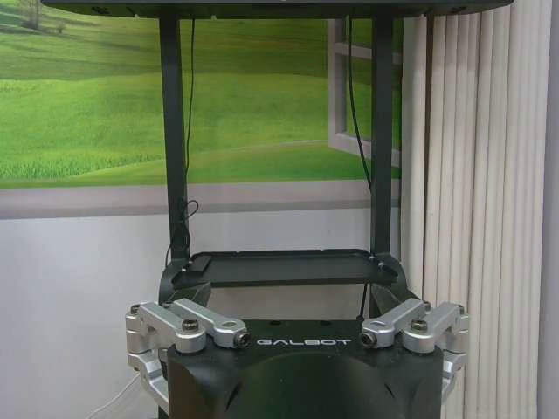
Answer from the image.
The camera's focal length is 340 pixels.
Input: If I'm looking through this camera, how far away is the surface at (417, 105)? No need to be exact. Don't use digits.
Output: eight hundred forty-nine millimetres
Input: distance from camera to the surface at (119, 386)? No need to be exact. Don't use digits.
Output: one thousand fourteen millimetres
Input: I want to know how far the surface at (300, 300) is from the camera. No need to be exact. Don't use digits.
Output: one thousand twenty-eight millimetres
Input: Along the viewing direction, how far away is the surface at (26, 341)? No need to be exact. Don't use digits.
Output: nine hundred seventy-nine millimetres
Input: From the camera, how far is the surface at (227, 46)? No need to be exact. Don't use digits.
Output: nine hundred twenty-two millimetres
Input: Camera distance of the surface at (24, 122)? No need to be exact. Don't use digits.
Output: nine hundred seven millimetres
Input: Please determine how far apart the surface at (300, 300) and the surface at (20, 44) are. No need to be exact. Don't use digits.
Output: one thousand thirty-one millimetres
Input: Please estimate how far the surface at (119, 386) lies from the surface at (417, 105). No need to be exact. Don't use digits.
Output: one thousand one hundred fifty-one millimetres
